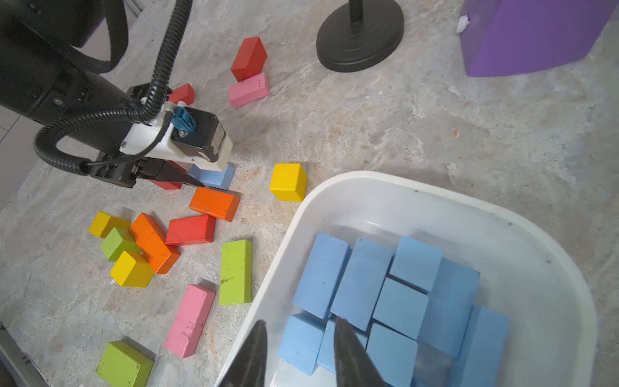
What's the depth of the purple metronome at 522,36 in this frame?
That's 0.20 m.
Which one, up or down in the camera frame, makes the tool point straight at the purple metronome at 522,36?
In the picture, up.
Ignoring left-right and up-down, how far ahead of the fingers along the approach axis is the white tub at 385,176?
Estimated 0.09 m.
Which direction, left or right, aligns the end effector with the purple metronome at 522,36?
Hmm, right.
In image terms, is the white tub at 385,176 left of the end effector? True or false?
False.
